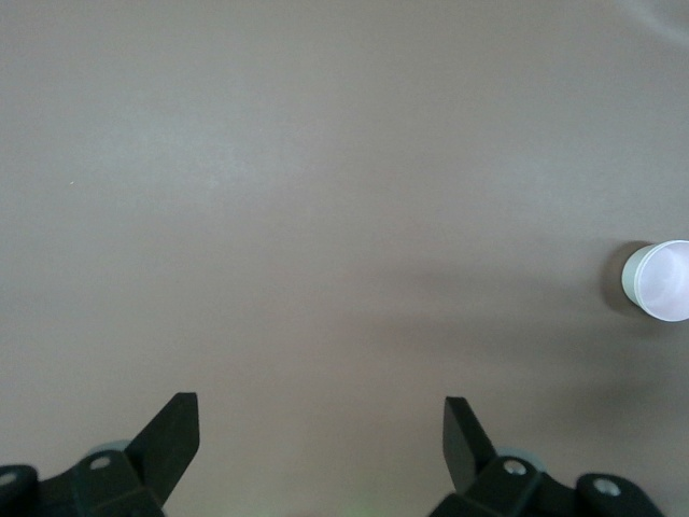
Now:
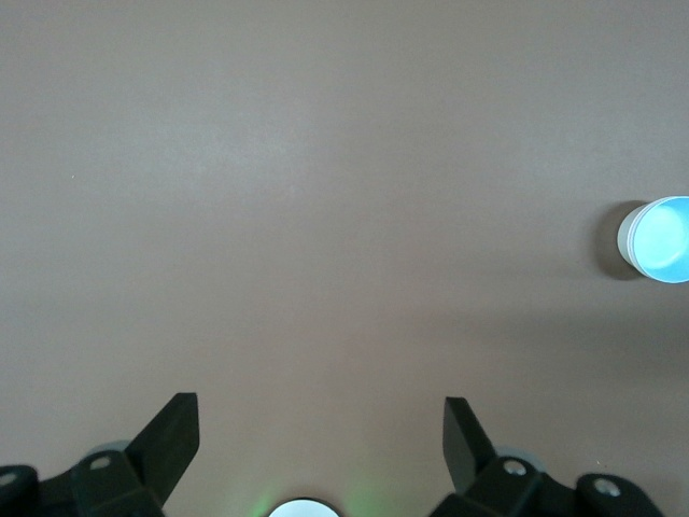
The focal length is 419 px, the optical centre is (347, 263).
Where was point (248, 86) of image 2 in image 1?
[269, 102]
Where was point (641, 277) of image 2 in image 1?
[643, 314]
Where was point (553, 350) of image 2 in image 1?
[557, 382]
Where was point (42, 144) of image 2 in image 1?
[39, 146]
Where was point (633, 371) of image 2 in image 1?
[631, 404]
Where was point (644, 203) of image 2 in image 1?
[650, 244]
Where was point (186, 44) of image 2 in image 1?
[207, 54]
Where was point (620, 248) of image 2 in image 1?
[624, 285]
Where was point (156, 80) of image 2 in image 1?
[172, 88]
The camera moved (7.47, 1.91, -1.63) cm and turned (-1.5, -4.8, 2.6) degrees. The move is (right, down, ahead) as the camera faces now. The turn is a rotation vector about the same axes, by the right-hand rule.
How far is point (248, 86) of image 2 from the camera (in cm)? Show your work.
Match in image 1: (269, 102)
Lens distortion: small
Corrected for the turn = (269, 102) rotated by (1.5, 4.8, -2.6) degrees = (297, 94)
Shift in x = 297 − 248 = 49 px
Pixels from centre = 297 − 347 = -50 px
Depth = (focal length × move right − pixels from centre × move ahead) ÷ shift = (419 × 7.47 − (-50) × (-1.63)) ÷ 49 = (3129.93 − 81.5) ÷ 49 = 3048.43 ÷ 49 = 62.2 cm
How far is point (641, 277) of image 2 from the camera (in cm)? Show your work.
Match in image 1: (643, 314)
Lens distortion: small
Corrected for the turn = (643, 314) rotated by (1.5, 4.8, -2.6) degrees = (700, 291)
Shift in x = 700 − 641 = 59 px
Pixels from centre = 700 − 347 = 353 px
Depth = (focal length × move right − pixels from centre × move ahead) ÷ shift = (419 × 7.47 − 353 × (-1.63)) ÷ 59 = (3129.93 − (-575.39)) ÷ 59 = 3705.32 ÷ 59 = 62.8 cm
